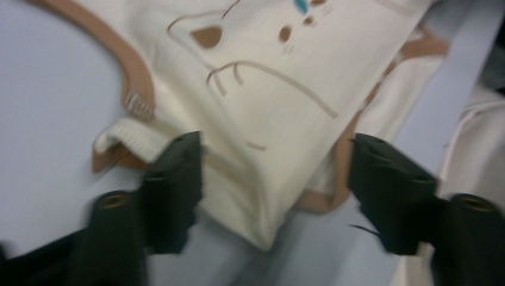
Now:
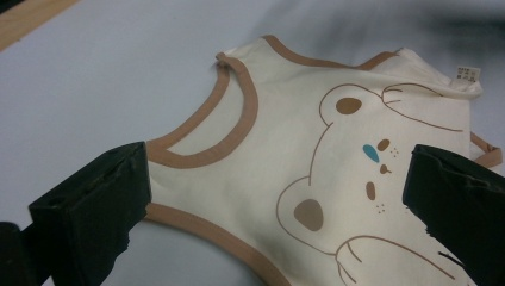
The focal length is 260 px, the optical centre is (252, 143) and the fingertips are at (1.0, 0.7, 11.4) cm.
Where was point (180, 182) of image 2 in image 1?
out of view
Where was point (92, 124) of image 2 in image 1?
out of view
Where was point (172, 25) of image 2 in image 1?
out of view
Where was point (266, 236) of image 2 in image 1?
[147, 33]
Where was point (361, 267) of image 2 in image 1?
[239, 86]
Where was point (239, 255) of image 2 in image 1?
[107, 41]
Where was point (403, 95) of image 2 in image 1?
out of view
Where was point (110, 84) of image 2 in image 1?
out of view
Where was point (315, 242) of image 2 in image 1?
[199, 54]
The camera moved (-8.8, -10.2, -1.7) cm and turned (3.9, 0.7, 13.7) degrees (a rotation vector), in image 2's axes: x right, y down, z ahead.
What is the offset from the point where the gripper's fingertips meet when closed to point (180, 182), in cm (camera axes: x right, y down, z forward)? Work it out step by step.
Same point in image 1: out of view, so can't triangulate
Depth: about 19.7 cm
Right of the camera = (x - centre x) * depth / focal length = (180 - 252) * 19.7 / 260 = -5.5 cm
Down from the camera = (y - centre y) * depth / focal length = (182 - 143) * 19.7 / 260 = 3.0 cm
From the fingertips = (right, down, depth) - fingertips = (-5.5, 3.0, 19.7) - (1.0, 0.7, 11.4) = (-6.5, 2.3, 8.3) cm
Between the fingers? no
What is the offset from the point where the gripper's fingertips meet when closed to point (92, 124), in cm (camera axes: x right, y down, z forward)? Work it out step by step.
Same point in image 1: out of view, so can't triangulate
Depth: about 22.3 cm
Right of the camera: about -13.9 cm
Down from the camera: about -1.6 cm
From the fingertips = (right, down, depth) - fingertips = (-13.9, -1.6, 22.3) - (1.0, 0.7, 11.4) = (-14.9, -2.3, 10.9) cm
Between the fingers? no
